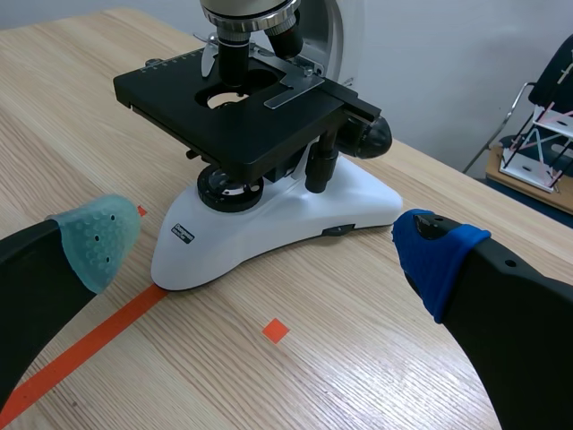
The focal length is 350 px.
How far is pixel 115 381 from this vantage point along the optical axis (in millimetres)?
289

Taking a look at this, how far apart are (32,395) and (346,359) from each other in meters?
0.262

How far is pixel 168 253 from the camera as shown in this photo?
0.328m

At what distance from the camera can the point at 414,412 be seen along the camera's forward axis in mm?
305

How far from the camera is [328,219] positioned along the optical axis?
1.297ft

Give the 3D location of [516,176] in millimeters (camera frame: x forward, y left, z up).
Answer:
(1031, -666, 108)

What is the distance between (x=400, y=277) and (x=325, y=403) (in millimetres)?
166

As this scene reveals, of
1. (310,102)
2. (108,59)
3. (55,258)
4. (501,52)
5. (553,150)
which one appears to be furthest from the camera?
(501,52)

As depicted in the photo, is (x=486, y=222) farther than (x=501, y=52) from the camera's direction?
No

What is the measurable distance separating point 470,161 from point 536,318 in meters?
1.529

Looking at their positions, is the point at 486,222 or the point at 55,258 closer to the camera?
the point at 55,258

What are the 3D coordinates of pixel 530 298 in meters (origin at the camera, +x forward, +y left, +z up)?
(0.070, -0.048, -0.017)

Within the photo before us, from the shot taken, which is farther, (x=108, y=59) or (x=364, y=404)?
(x=108, y=59)

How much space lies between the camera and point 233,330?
333 mm

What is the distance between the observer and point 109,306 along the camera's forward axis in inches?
13.02

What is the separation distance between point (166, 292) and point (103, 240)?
0.267m

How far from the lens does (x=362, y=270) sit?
1.310 feet

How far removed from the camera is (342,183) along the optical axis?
0.414 metres

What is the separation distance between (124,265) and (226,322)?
0.410 ft

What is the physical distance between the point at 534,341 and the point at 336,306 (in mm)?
303

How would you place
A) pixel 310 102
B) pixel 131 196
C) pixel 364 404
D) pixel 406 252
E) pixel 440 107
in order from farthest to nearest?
pixel 440 107 > pixel 131 196 > pixel 364 404 > pixel 310 102 > pixel 406 252

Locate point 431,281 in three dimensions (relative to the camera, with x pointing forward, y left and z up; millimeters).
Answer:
(102, -40, -20)

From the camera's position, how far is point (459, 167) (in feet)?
4.772
